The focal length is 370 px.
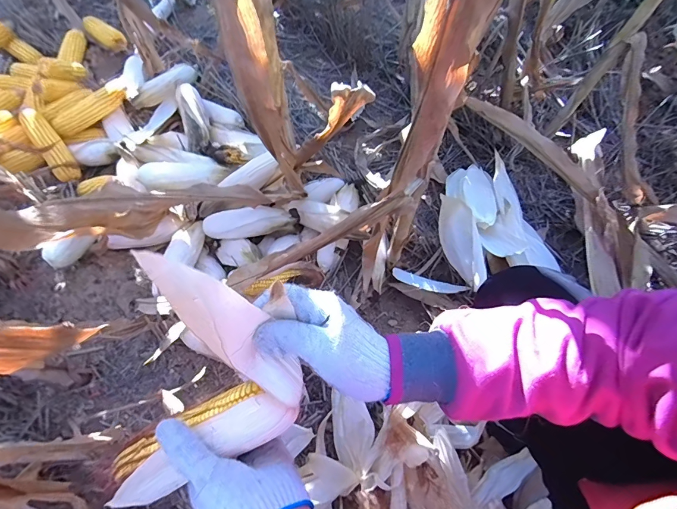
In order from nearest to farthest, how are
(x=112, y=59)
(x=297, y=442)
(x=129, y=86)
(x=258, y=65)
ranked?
(x=258, y=65) → (x=297, y=442) → (x=129, y=86) → (x=112, y=59)

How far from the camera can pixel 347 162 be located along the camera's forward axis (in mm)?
960

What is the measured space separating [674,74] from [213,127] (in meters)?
1.415

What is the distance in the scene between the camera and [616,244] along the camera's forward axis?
2.497 feet

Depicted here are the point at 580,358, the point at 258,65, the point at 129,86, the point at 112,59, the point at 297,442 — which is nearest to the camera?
the point at 580,358

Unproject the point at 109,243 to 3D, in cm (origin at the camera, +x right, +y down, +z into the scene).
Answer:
(-49.8, -2.3, 82.0)

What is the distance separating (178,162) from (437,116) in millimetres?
647

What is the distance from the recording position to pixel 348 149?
0.977 meters

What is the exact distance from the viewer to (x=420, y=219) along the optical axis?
883 millimetres

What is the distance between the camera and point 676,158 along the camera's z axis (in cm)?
96.3

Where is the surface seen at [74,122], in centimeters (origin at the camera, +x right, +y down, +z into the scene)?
(-66.9, -33.4, 95.6)

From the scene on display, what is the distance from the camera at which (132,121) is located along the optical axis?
1.010 meters

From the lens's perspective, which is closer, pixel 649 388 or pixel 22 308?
pixel 649 388

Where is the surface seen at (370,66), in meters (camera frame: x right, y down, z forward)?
(0.096, -0.563, 1.115)

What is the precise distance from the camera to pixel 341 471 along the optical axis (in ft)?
2.077

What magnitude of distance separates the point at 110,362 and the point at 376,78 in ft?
3.336

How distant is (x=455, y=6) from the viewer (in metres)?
0.306

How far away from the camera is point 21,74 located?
105.6 centimetres

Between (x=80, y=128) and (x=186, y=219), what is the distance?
0.431 m

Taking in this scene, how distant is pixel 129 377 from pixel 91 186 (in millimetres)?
467

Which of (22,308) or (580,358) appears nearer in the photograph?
(580,358)

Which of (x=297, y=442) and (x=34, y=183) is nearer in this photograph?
(x=297, y=442)

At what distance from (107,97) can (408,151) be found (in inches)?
34.21
